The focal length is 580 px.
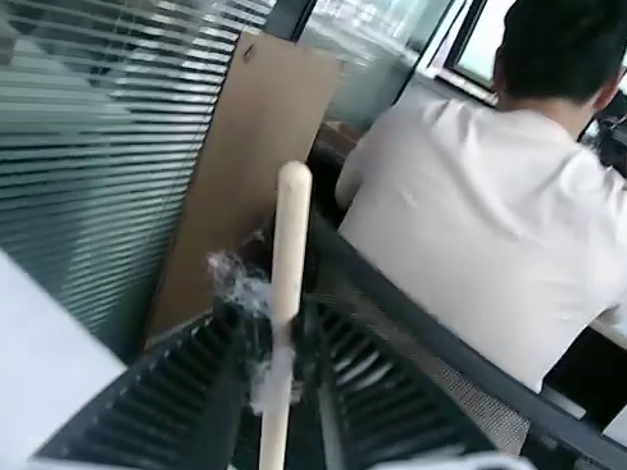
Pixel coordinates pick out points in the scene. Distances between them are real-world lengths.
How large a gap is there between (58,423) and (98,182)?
53.1 centimetres

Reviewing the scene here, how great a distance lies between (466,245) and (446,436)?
654 millimetres

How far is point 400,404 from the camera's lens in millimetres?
97

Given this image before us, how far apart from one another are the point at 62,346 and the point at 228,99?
0.594m

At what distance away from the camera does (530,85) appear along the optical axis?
746 mm

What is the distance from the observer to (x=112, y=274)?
105.1 centimetres

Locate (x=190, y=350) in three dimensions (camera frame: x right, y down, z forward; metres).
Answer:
(-0.024, 0.022, 0.111)

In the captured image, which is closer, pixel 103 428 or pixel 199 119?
pixel 103 428

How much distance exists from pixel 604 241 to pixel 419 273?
0.723 ft

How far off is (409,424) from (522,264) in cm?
65.8

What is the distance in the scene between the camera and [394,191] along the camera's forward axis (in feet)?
2.521

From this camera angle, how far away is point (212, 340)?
0.115 m

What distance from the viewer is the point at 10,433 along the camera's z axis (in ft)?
1.442

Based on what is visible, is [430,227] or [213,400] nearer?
[213,400]

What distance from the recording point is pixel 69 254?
955 mm

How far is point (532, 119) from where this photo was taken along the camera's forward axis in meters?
0.739

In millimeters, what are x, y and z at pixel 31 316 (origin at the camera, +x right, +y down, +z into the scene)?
(-264, 77, 543)

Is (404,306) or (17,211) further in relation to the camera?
(17,211)

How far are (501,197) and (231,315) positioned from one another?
2.133 ft

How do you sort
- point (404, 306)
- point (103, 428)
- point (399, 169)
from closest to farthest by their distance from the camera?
point (103, 428)
point (404, 306)
point (399, 169)

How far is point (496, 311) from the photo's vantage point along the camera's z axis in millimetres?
708

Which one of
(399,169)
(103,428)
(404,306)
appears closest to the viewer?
(103,428)

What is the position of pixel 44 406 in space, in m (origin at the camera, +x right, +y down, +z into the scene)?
(-0.217, 0.138, 0.471)
